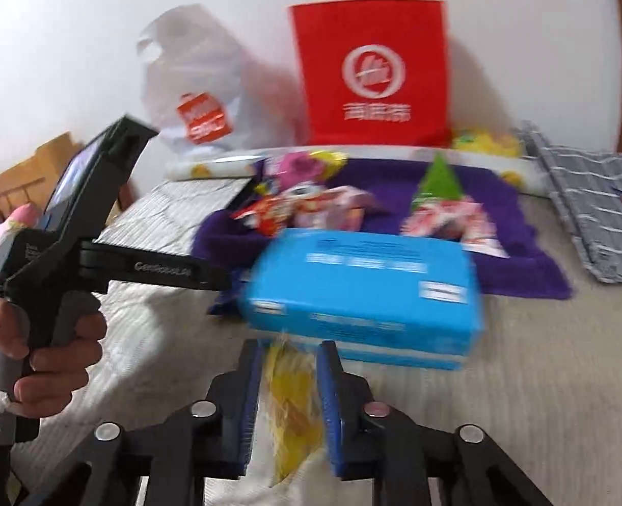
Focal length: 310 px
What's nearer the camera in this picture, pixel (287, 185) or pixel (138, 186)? pixel (287, 185)
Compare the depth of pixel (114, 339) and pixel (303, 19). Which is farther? pixel (303, 19)
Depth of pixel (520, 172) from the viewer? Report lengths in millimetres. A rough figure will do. 381
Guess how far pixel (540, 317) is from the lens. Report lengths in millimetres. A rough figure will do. 224
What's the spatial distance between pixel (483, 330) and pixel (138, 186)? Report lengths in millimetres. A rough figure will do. 888
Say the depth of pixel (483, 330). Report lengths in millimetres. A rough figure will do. 225
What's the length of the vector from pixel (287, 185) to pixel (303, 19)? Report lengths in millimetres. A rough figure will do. 269
